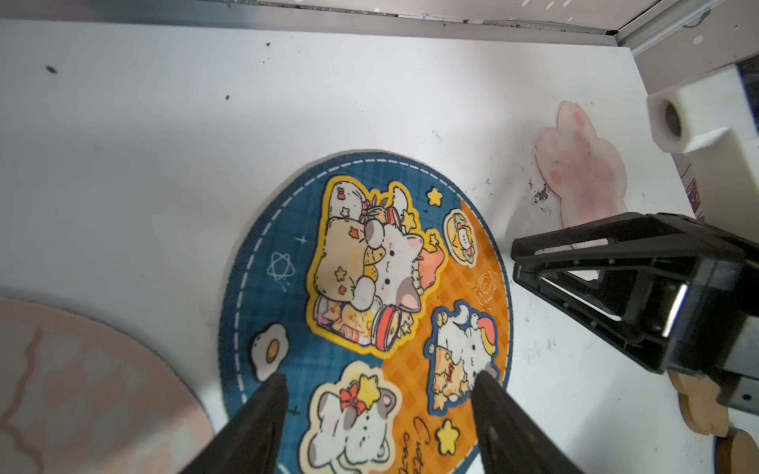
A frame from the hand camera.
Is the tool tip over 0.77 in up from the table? Yes
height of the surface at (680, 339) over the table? 3.0 in
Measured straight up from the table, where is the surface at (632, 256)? 2.8 in
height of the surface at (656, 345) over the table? 2.7 in
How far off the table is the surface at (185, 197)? 0.0 in
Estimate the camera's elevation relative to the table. 5.4 in
